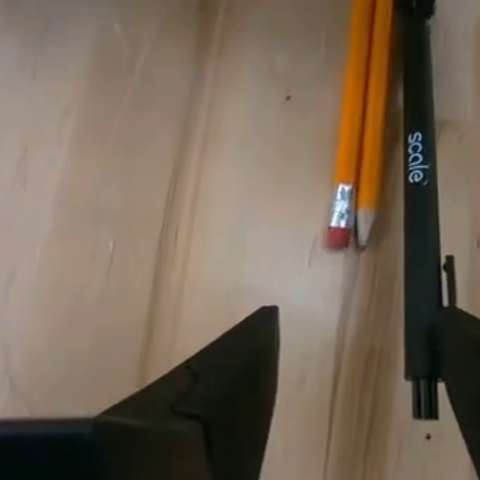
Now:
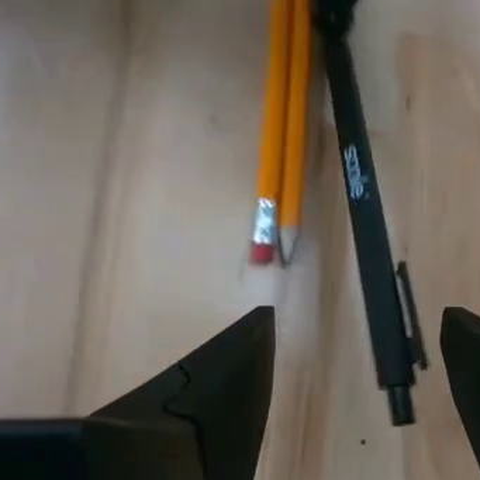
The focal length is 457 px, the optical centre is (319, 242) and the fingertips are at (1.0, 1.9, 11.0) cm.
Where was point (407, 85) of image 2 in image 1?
out of view
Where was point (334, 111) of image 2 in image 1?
[403, 97]
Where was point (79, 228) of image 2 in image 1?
[155, 206]
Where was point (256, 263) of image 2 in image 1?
[330, 248]
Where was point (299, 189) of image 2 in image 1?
[378, 173]
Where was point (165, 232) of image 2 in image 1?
[239, 213]
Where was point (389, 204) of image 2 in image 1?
[459, 194]
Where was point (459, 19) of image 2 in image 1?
out of view
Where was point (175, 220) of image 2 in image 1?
[249, 200]
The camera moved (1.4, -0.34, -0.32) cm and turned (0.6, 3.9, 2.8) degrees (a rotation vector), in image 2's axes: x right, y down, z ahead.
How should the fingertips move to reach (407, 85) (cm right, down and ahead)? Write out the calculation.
Match in image 1: out of view, so can't triangulate
Depth ~ 19.2 cm
Right of the camera = (x - centre x) * depth / focal length = (407 - 319) * 19.2 / 457 = 3.7 cm
Down from the camera = (y - centre y) * depth / focal length = (85 - 242) * 19.2 / 457 = -6.6 cm
Offset = (right, down, depth) - fingertips = (3.7, -6.6, 19.2) - (1.0, 1.9, 11.0) = (2.7, -8.5, 8.2) cm
Would the fingertips close on that exact spot? no
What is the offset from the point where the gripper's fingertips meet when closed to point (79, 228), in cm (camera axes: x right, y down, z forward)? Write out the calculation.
Match in image 1: (155, 206)
Lens distortion: small
Corrected for the turn = (155, 206) rotated by (-0.6, -3.9, -2.8) degrees = (118, 219)
Parallax in x = 118 - 79 = 39 px
Pixels from centre = 118 - 319 = -201 px
Depth = (focal length * move right - pixels from centre * move ahead) / parallax = (457 * 1.4 - (-201) * (-0.32)) / 39 = (639.8 - 64.32) / 39 = 575.48 / 39 = 14.8 cm
Right of the camera = (x - centre x) * depth / focal length = (79 - 319) * 14.8 / 457 = -7.8 cm
Down from the camera = (y - centre y) * depth / focal length = (228 - 242) * 14.8 / 457 = -0.5 cm
Offset = (right, down, depth) - fingertips = (-7.8, -0.5, 14.8) - (1.0, 1.9, 11.0) = (-8.8, -2.4, 3.8) cm
Would the fingertips close on that exact spot? no
